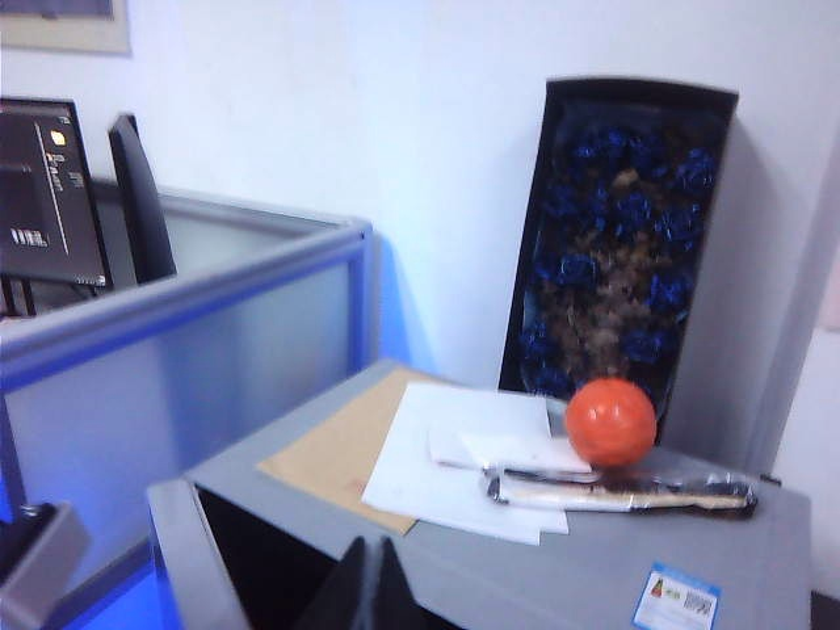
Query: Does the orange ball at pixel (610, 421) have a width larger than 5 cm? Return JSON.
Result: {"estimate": true}
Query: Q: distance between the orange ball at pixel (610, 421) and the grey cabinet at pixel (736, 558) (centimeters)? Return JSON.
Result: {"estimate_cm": 13.0}
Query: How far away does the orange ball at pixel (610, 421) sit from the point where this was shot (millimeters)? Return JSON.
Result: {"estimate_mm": 501}
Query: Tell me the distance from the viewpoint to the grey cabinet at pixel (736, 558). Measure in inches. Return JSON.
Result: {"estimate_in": 17.2}
